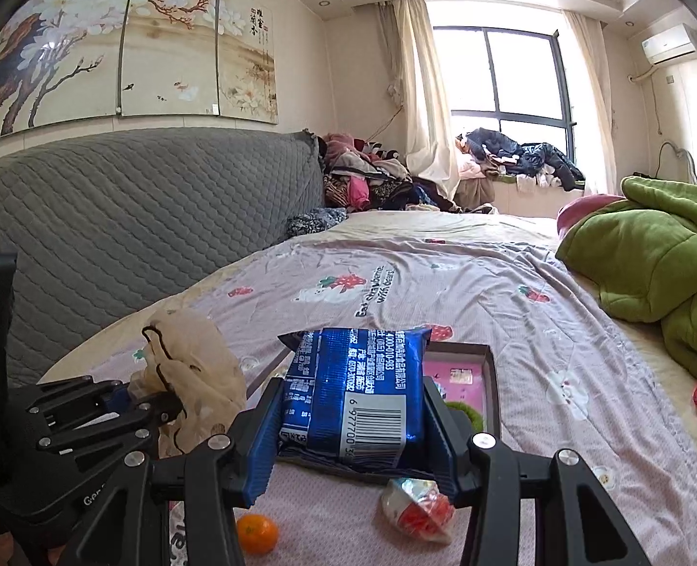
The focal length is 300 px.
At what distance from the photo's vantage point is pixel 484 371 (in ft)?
1.202

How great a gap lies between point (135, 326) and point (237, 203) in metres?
0.711

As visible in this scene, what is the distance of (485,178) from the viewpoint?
2430mm

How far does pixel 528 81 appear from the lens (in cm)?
236.8

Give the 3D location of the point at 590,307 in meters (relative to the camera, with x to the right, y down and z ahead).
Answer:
(0.482, 0.037, 0.450)

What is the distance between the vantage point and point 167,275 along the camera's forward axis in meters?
0.818

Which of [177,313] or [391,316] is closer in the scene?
[177,313]

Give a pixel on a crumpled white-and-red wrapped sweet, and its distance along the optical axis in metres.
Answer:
(418,508), 0.166 metres

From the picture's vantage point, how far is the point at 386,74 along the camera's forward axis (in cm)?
232.5

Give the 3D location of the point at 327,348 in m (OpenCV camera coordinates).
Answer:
(-0.008, 0.025, 0.114)

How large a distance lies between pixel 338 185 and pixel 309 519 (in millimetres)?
1985

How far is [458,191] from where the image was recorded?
2451 millimetres

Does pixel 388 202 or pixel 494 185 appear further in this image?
pixel 494 185

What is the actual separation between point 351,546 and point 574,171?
10.698 ft

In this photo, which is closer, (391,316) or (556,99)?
(391,316)

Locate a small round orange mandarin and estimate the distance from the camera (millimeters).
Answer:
[256,532], 167 millimeters

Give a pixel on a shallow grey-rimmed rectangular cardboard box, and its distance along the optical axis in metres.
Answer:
(488, 379), 0.343 metres

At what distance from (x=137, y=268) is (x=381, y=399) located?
0.887 m

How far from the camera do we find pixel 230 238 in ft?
3.628

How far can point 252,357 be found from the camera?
46.3cm
